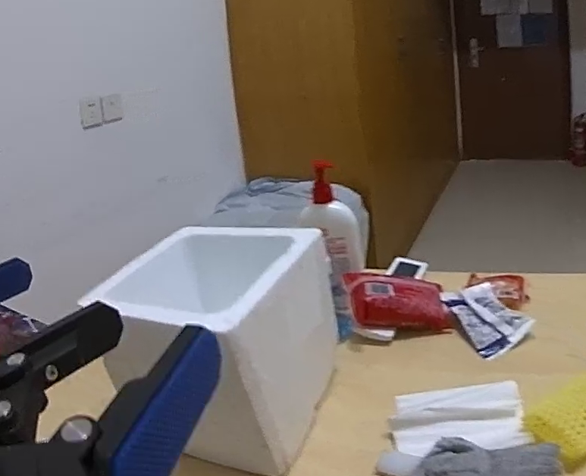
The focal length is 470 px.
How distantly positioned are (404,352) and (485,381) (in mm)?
102

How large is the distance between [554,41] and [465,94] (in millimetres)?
949

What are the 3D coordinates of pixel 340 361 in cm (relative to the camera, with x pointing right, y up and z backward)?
(4.9, -13.9, -51.0)

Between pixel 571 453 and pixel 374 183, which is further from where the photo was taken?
pixel 374 183

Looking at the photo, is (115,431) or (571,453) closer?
(115,431)

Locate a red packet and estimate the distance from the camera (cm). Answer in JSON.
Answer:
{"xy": [398, 299], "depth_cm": 51.5}

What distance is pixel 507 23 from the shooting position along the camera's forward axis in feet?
11.028

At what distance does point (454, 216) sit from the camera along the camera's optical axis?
280.5 centimetres

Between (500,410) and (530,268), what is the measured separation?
6.312 feet

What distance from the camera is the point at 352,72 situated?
5.561 ft

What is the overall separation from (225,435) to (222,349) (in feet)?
0.325

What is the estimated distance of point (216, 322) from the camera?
317 mm

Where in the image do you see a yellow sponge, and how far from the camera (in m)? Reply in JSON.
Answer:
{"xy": [575, 417], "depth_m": 0.304}

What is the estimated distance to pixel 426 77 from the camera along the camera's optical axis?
8.973 ft

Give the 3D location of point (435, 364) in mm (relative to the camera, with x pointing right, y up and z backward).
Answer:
(147, -138, -469)

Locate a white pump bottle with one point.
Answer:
(333, 223)

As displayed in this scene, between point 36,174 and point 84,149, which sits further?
point 84,149

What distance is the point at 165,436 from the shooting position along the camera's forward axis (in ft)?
0.296

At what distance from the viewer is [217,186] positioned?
1924 millimetres

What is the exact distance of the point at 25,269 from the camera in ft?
0.769
